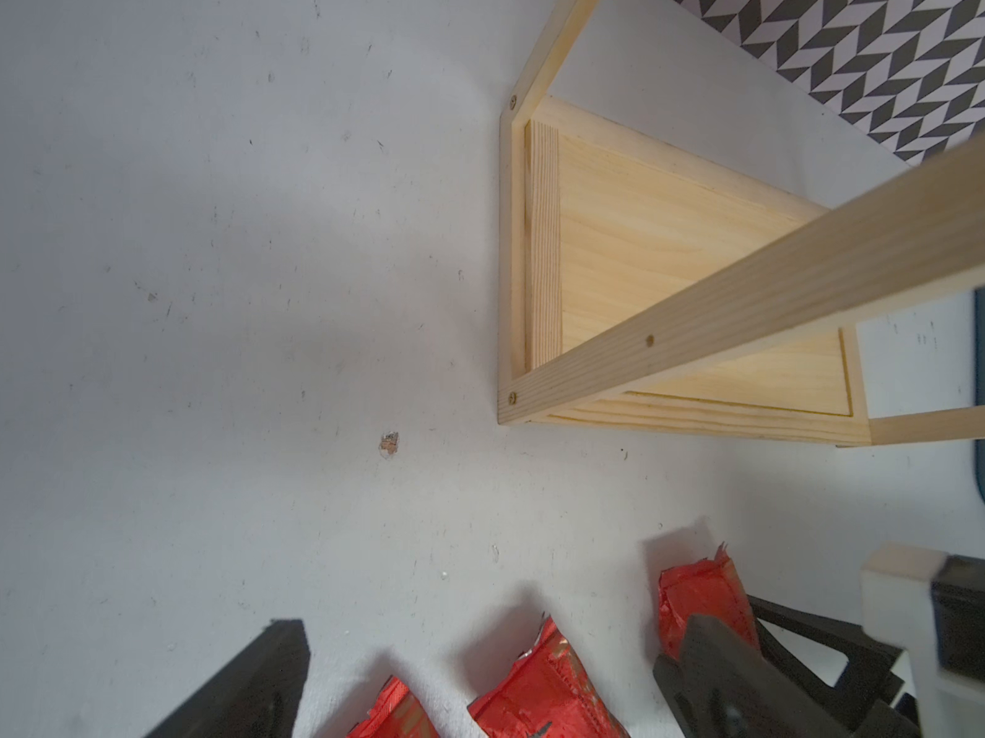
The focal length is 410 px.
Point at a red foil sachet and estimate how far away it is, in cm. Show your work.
Position in the image: (701, 587)
Edge pixels: (659, 609), (746, 597)
Apparent size = sqrt((746 - 659)**2 + (609 - 597)**2) = 88 px
Actual size ~ 5.0 cm
Distance from the camera = focal length * actual size / apparent size = 410 * 5.0 / 88 = 23.3 cm
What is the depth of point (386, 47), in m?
0.239
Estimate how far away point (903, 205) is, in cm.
7.3
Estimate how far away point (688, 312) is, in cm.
11.4
